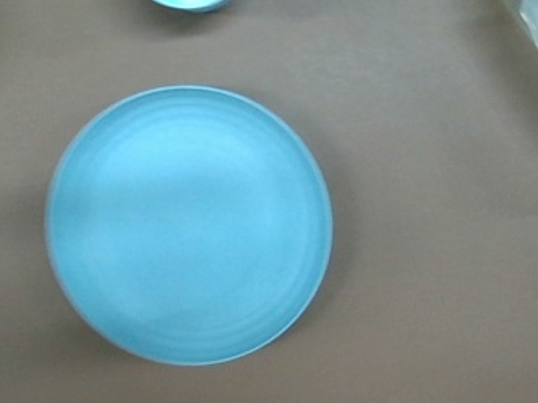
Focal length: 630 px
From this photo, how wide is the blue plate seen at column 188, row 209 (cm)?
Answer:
20cm
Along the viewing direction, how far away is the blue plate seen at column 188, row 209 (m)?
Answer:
0.46m
